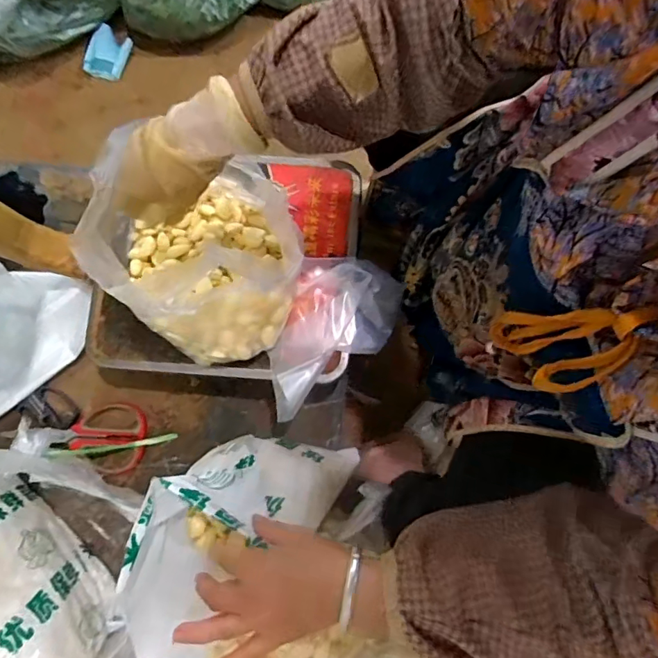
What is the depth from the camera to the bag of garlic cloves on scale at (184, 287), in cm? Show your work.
Opposite edges: (83, 212), (294, 295)
True size parallel to the image plane: about 25.5 cm
Size in the image = sqrt((294 - 83)^2 + (295 - 212)^2) = 227 px
Focal length: about 480 px
Distance = focal length * true size / size in the image = 480 * 25.5 / 227 = 53.9 cm
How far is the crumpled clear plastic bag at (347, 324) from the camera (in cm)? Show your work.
Opposite edges: (353, 258), (285, 422)
True size parallel to the image plane: about 22.2 cm
Size in the image = sqrt((353 - 285)^2 + (422 - 258)^2) = 178 px
Distance = focal length * true size / size in the image = 480 * 22.2 / 178 = 59.9 cm
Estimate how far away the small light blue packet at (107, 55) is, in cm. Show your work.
Opposite edges: (110, 26), (88, 75)
True size parallel to the image plane: about 10.4 cm
Size in the image = sqrt((110 - 88)^2 + (75 - 26)^2) = 54 px
Distance = focal length * true size / size in the image = 480 * 10.4 / 54 = 92.4 cm
